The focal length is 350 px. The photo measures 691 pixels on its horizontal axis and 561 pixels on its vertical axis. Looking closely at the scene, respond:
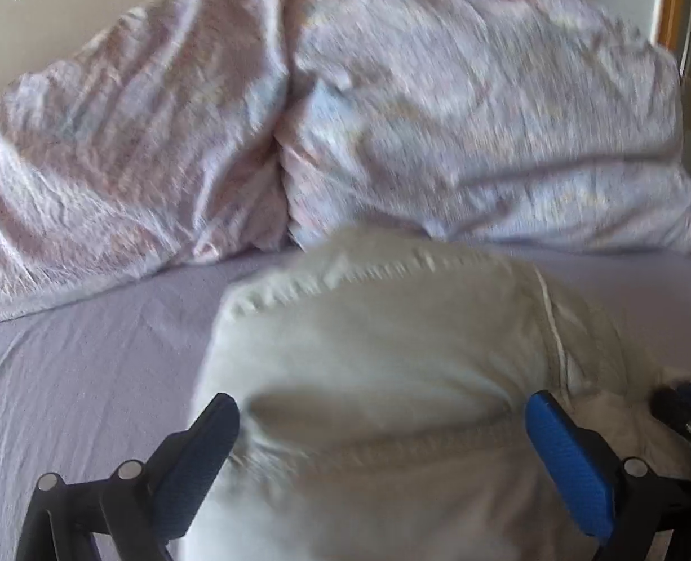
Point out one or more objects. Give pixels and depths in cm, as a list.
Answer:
- bulky beige padded jacket (386, 384): 10.7 cm
- crumpled pale floral duvet (470, 119): 28.4 cm

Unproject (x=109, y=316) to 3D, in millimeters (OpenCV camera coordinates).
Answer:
(-240, 31, 289)

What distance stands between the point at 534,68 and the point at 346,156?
20.7cm

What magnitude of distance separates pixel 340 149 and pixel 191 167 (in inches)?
5.41

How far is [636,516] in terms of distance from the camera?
4.0 cm

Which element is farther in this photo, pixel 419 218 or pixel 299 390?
pixel 419 218

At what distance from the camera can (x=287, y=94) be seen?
0.301m

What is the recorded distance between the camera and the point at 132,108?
10.23 inches

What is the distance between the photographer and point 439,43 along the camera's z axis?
0.840 ft

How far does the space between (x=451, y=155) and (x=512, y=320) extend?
8.78 inches

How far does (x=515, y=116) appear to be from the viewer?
27.5cm

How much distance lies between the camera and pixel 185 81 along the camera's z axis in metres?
0.266

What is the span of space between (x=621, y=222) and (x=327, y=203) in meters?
0.341

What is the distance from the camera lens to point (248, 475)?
3.91 inches

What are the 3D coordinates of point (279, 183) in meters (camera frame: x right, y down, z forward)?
(-0.066, -0.096, 0.330)

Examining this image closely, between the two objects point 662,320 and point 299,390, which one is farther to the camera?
point 662,320

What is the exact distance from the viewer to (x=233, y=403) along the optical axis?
0.109 metres
